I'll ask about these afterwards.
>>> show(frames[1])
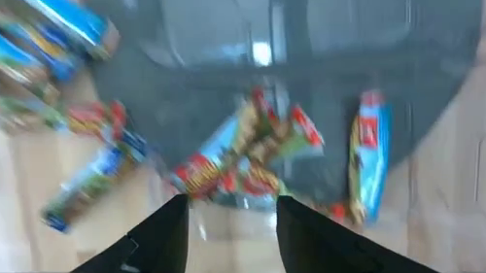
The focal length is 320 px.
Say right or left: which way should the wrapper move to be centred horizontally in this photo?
Left
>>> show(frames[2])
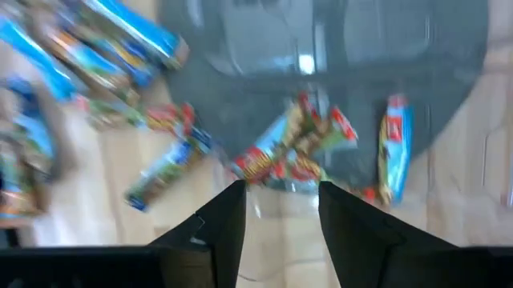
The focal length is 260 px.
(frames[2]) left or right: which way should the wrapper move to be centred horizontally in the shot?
Left
